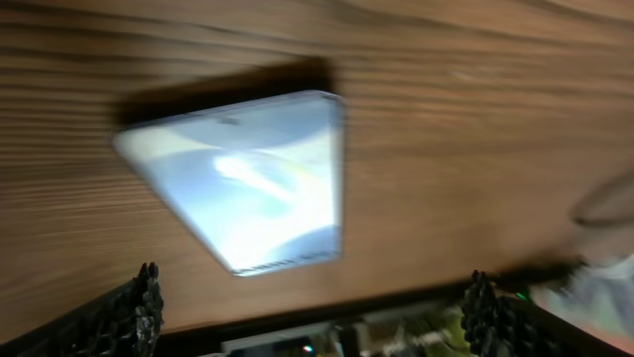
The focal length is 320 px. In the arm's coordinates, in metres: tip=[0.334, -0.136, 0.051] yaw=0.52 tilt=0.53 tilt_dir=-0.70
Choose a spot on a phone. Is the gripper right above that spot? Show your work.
Phone: pixel (236, 162)
Spot straight below the gripper: (289, 155)
Error right in the image ≈ -0.021 m
Error up in the image ≈ 0.000 m
Image right, in the arm's axes = (cos(yaw), sin(yaw)) = (cos(0.52), sin(0.52)) = (0.868, 0.497)
Image up, in the arm's axes = (-sin(yaw), cos(yaw)) = (-0.497, 0.868)
Move = error right × image right + error up × image up = -0.021 × (0.868, 0.497) + 0.000 × (-0.497, 0.868) = (-0.018, -0.010) m
Target = tip + move = (0.334, -0.136) + (-0.018, -0.010) = (0.316, -0.146) m
Distance to move = √((-0.018)² + (-0.010)²) = 0.021 m
Lined up (within 0.02 m)? 0.021 ≥ 0.02, so no
